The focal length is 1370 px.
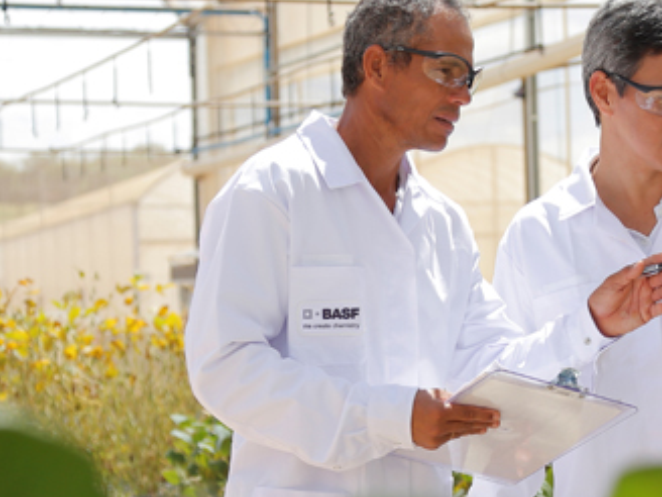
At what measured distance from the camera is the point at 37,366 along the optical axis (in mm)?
5890

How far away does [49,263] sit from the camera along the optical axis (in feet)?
63.1

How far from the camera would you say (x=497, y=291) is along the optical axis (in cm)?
249

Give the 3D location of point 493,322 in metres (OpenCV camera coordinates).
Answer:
(0.28, 0.13, 2.37)

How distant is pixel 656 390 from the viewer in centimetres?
213

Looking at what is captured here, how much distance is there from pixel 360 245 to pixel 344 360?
189mm

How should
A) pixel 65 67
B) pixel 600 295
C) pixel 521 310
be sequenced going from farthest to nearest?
1. pixel 65 67
2. pixel 521 310
3. pixel 600 295

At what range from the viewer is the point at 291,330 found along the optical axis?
2153mm

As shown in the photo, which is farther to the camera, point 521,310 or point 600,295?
point 521,310

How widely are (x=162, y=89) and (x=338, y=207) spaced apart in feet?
56.4

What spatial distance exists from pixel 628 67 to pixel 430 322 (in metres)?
0.53

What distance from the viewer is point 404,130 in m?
2.26

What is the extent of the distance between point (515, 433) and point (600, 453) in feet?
0.53

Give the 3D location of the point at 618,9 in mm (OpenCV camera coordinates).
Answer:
(465, -389, 2204)

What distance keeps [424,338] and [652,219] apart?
0.44 m

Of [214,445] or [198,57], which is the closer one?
[214,445]

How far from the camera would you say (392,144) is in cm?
227

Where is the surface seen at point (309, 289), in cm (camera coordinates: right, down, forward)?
(-3, 6, 216)

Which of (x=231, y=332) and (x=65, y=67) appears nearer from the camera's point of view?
(x=231, y=332)

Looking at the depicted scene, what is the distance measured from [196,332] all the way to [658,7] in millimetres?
894

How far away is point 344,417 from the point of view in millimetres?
2030

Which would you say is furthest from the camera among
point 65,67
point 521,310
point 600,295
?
point 65,67

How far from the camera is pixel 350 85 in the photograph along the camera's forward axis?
234cm
